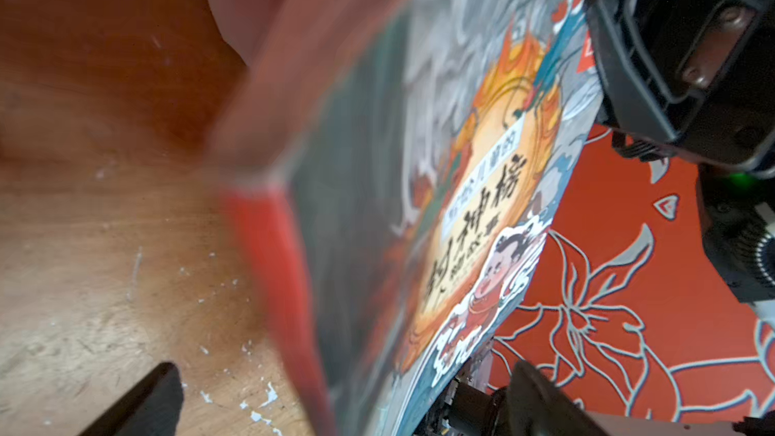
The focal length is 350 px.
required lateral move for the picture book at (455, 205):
Right
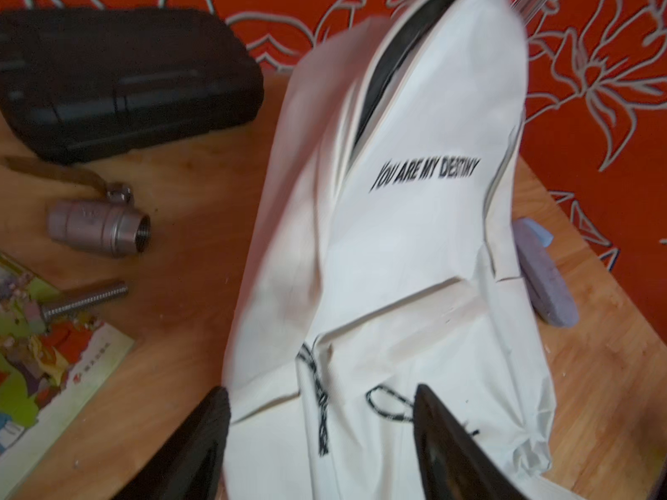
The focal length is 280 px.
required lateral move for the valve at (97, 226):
Left
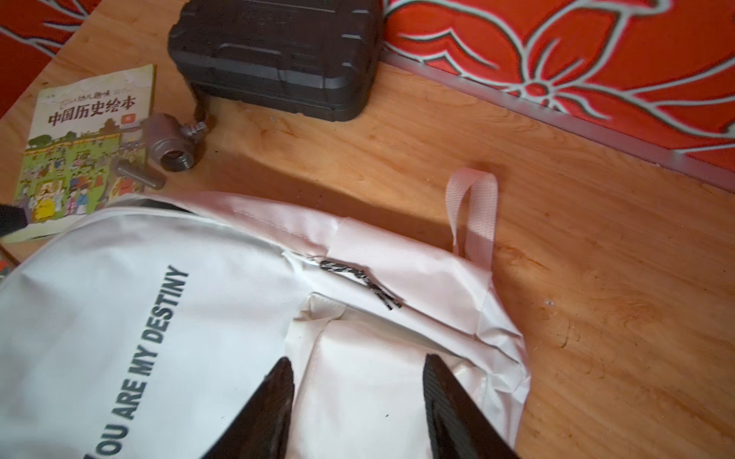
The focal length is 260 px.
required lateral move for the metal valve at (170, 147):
Left
